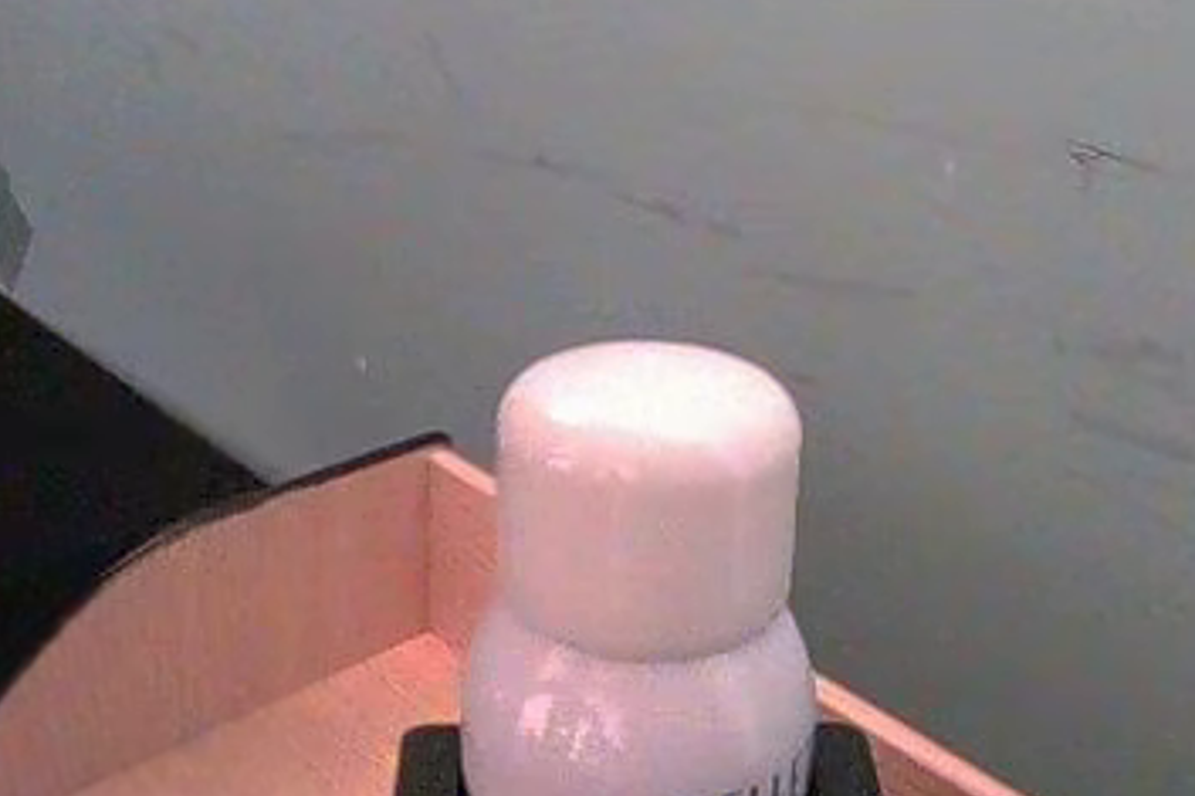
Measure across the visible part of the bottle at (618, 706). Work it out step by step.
Real size: about 3.8 cm
Endpoints: (462, 706), (814, 706)
Size in the image = 814 - 462 = 352 px
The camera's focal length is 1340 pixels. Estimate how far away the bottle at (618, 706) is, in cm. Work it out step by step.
Depth = focal length * real size / size in the image = 1340 * 3.8 / 352 = 14.5 cm
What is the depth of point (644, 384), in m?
0.14
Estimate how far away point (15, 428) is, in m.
0.62
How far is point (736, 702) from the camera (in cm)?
13.8
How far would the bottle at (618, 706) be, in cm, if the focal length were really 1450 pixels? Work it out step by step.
Depth = focal length * real size / size in the image = 1450 * 3.8 / 352 = 15.7 cm
